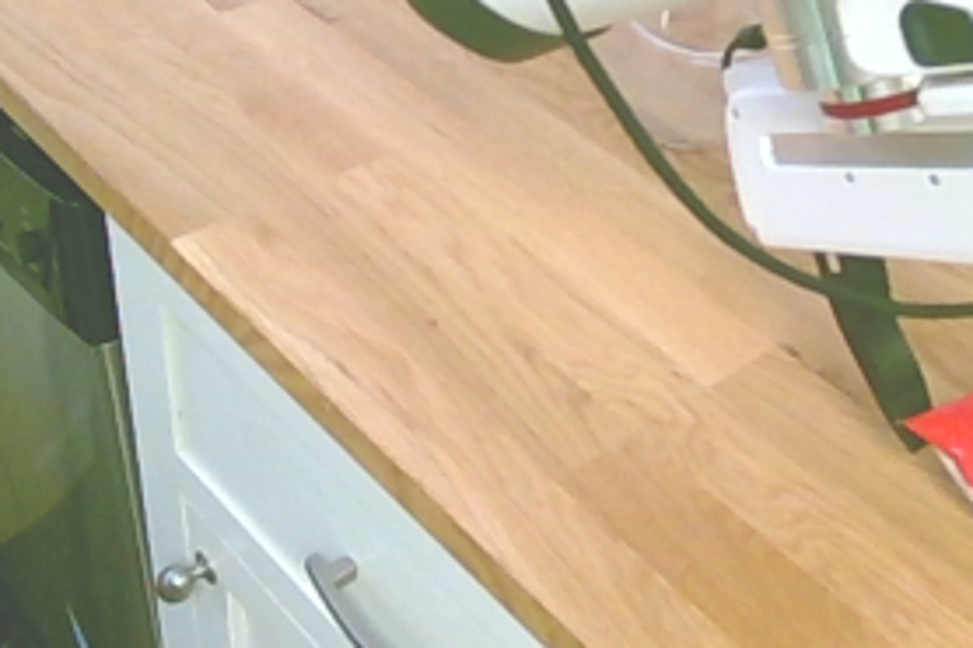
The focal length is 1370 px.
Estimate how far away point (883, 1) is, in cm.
46.1
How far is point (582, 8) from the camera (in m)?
0.437
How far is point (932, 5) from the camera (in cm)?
44.7
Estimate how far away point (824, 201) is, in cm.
55.8
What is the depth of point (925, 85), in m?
0.470
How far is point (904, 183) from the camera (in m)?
0.514
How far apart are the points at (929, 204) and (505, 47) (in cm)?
16.9
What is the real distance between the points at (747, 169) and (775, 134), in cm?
2.7
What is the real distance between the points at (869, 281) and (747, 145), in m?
0.077
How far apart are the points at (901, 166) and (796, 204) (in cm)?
6.9
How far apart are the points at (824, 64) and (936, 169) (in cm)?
5.7
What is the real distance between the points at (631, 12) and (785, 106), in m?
0.133
